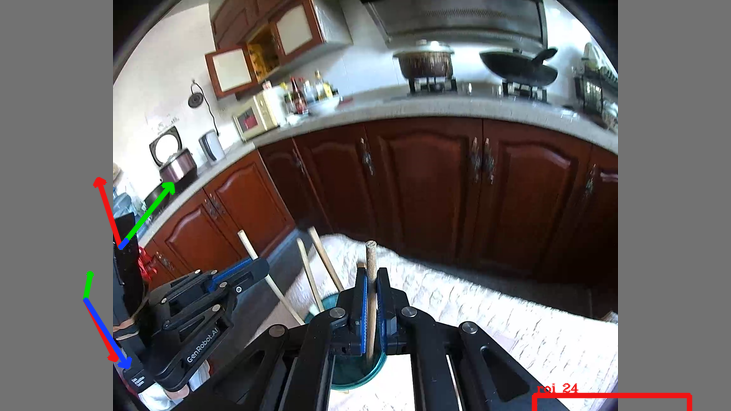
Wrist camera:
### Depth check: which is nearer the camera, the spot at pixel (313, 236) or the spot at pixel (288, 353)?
The spot at pixel (288, 353)

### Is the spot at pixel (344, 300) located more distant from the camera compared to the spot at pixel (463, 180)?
No

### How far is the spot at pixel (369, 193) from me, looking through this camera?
829 mm

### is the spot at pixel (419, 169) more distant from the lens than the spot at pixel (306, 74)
No

